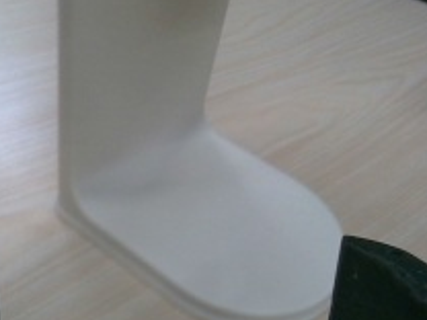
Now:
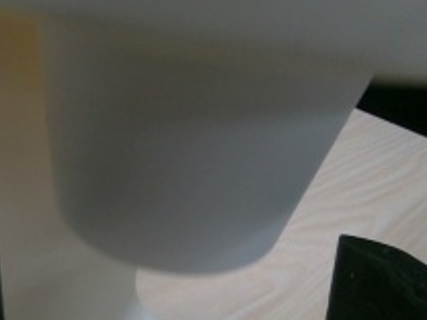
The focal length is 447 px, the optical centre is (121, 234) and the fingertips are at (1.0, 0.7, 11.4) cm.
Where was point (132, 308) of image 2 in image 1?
[200, 126]
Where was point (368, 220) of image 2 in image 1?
[398, 78]
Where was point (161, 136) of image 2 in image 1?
out of view
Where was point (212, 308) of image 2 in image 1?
[267, 135]
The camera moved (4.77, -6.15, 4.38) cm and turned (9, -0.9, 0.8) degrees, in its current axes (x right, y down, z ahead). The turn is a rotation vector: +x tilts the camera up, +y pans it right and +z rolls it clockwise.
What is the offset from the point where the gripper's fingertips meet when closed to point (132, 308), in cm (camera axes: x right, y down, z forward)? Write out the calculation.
Match in image 1: (200, 126)
Lens distortion: small
Without the rotation = (200, 126) rotated by (-9, 0.9, -0.8) degrees = (204, 197)
Disparity in y = 197 - 308 = -111 px
Pixels from centre = 197 - 234 = -37 px
Depth = (focal length * move down - pixels from centre * move ahead) / disparity = (447 * (-6.15) - (-37) * 4.38) / (-111) = (-2749.05 - (-162.06)) / (-111) = -2586.99 / (-111) = 23.3 cm
Right of the camera = (x - centre x) * depth / focal length = (132 - 121) * 23.3 / 447 = 0.6 cm
Down from the camera = (y - centre y) * depth / focal length = (308 - 234) * 23.3 / 447 = 3.9 cm
Offset = (right, down, depth) - fingertips = (0.6, 3.9, 23.3) - (1.0, 0.7, 11.4) = (-0.4, 3.2, 11.9) cm
Would closing now pinch that exact spot? no
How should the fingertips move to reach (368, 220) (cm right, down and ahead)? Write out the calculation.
Match in image 1: (398, 78)
Lens distortion: small
Without the rotation = (398, 78) rotated by (-9, 0.9, -0.8) degrees = (394, 148)
Disparity in y = 148 - 220 = -72 px
Pixels from centre = 148 - 234 = -86 px
Depth = (focal length * move down - pixels from centre * move ahead) / disparity = (447 * (-6.15) - (-86) * 4.38) / (-72) = (-2749.05 - (-376.68)) / (-72) = -2372.37 / (-72) = 32.9 cm
Right of the camera = (x - centre x) * depth / focal length = (368 - 121) * 32.9 / 447 = 18.2 cm
Down from the camera = (y - centre y) * depth / focal length = (220 - 234) * 32.9 / 447 = -1.0 cm
Offset = (right, down, depth) - fingertips = (18.2, -1.0, 32.9) - (1.0, 0.7, 11.4) = (17.2, -1.7, 21.5) cm
Would closing now pinch that exact spot? no
